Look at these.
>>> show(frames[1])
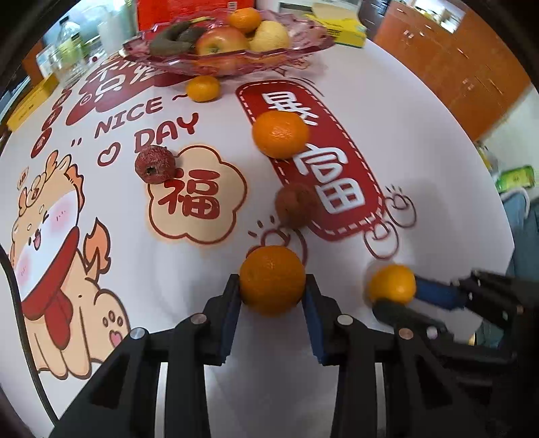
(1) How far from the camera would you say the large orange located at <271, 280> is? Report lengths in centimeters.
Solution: 10.0
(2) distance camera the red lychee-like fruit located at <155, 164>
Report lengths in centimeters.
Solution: 12.9
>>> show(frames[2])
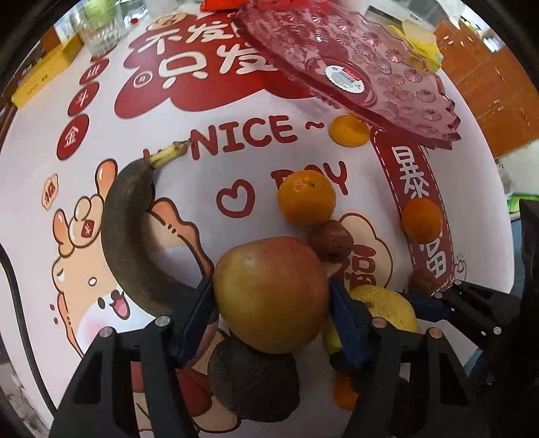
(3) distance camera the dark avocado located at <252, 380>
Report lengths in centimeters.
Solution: 8.8
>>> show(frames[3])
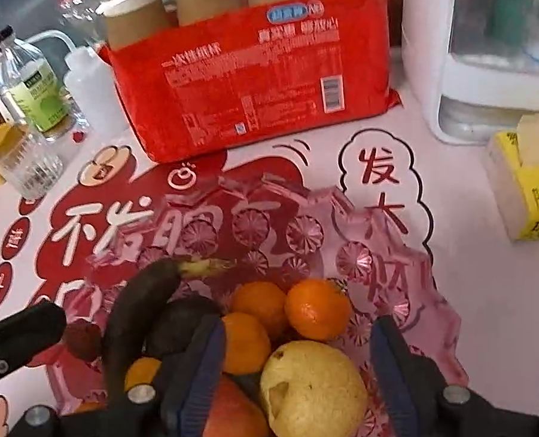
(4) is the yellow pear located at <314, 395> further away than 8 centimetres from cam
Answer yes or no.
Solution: yes
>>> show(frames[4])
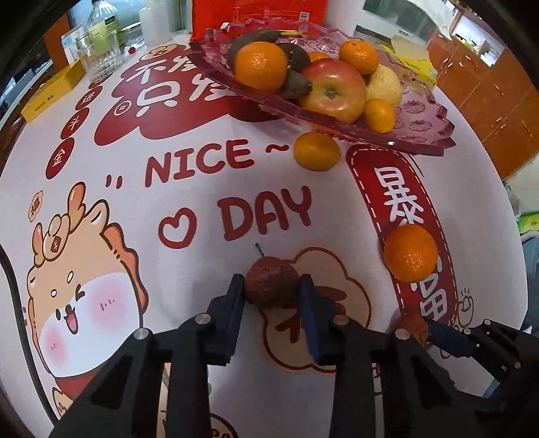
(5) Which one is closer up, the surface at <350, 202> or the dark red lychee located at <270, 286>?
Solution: dark red lychee located at <270, 286>
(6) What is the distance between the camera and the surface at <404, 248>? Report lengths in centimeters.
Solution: 11.5
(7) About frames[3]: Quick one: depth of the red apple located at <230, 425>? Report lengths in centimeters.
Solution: 18.5
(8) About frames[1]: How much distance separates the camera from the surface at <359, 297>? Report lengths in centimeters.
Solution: 13.8
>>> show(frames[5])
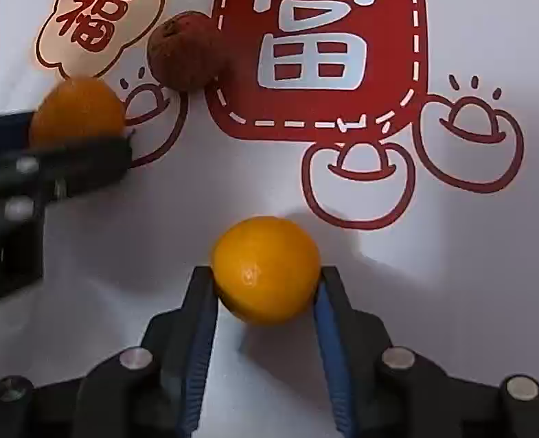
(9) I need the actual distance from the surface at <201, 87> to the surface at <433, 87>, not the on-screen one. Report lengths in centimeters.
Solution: 8.9
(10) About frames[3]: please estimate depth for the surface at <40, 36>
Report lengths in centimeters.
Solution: 34.2
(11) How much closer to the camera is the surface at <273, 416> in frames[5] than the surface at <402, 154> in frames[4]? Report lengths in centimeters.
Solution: 6.0
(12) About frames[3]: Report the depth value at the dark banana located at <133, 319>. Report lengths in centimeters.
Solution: 23.2
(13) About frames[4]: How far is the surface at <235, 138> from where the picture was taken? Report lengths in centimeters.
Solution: 16.6
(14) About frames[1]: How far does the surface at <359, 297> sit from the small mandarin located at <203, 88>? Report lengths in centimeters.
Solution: 23.5
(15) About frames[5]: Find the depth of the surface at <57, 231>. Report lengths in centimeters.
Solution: 15.9
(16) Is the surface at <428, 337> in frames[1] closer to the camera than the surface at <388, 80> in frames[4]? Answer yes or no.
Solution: yes
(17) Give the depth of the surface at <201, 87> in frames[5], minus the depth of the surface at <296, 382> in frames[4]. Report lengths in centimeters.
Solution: 4.8
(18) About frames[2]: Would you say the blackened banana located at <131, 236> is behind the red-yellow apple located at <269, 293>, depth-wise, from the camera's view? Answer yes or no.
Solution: yes
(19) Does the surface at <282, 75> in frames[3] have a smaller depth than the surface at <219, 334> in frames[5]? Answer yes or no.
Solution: no
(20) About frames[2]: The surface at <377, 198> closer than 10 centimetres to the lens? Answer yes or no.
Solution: no
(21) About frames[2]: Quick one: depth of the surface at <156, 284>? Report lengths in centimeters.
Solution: 11.2
